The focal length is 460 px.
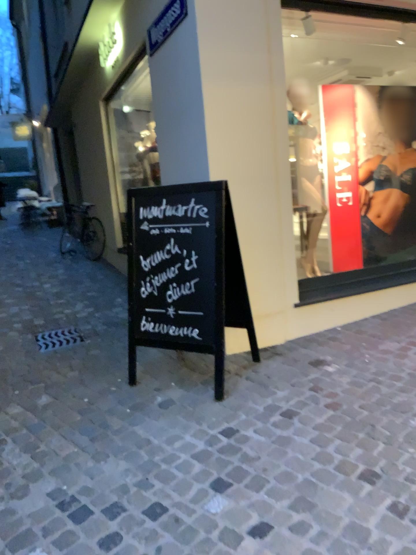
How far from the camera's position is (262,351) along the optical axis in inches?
131

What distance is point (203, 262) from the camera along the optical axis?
8.65 feet

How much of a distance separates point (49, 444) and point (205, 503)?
0.94m

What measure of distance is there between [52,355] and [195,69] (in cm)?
231

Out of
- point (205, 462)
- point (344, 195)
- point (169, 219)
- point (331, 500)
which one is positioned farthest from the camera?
point (344, 195)

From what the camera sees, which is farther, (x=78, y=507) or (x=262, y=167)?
(x=262, y=167)

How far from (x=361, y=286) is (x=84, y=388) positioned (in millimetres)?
2327

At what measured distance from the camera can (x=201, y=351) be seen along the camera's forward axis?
2703 mm

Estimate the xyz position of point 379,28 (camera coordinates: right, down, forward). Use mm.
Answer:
(1501, -2120, 4051)

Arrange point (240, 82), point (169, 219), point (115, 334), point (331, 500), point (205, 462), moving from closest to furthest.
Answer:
1. point (331, 500)
2. point (205, 462)
3. point (169, 219)
4. point (240, 82)
5. point (115, 334)

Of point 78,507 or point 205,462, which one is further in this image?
point 205,462

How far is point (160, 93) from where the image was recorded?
12.6 ft

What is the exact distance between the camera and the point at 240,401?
2.59m

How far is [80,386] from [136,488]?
46.5 inches

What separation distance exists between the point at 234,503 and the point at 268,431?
52 centimetres

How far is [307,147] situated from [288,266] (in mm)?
1375

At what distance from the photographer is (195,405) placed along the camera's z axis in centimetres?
259

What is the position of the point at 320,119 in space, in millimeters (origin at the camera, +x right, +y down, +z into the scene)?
(1070, -1433, 4375)

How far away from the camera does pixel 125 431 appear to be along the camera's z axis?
7.82 ft

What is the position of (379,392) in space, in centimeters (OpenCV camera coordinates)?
(95, 66, 255)

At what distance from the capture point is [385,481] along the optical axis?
5.98 feet

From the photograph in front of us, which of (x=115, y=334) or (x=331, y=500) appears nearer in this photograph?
(x=331, y=500)

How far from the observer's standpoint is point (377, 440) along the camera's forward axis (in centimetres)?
210
